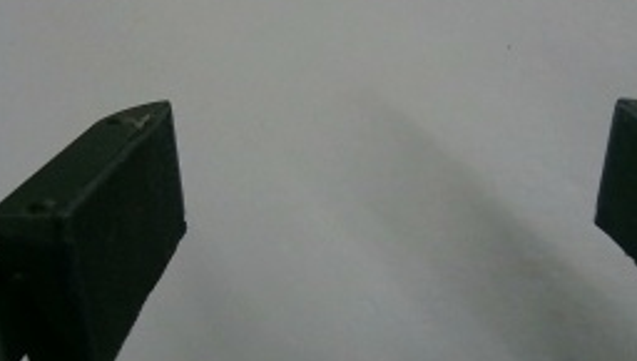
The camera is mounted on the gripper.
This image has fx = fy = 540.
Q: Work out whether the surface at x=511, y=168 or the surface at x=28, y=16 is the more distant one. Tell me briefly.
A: The surface at x=28, y=16, by depth.
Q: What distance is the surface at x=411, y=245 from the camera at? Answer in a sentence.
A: It's about 14.6 centimetres away.
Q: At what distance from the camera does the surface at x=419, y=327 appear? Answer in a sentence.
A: It's 13.7 centimetres away.
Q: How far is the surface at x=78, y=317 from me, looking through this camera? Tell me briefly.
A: Roughly 7.3 centimetres from the viewpoint.
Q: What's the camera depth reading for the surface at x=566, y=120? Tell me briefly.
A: 14.6 centimetres from the camera.
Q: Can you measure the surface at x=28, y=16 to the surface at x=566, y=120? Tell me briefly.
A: Estimated: 22.9 centimetres.
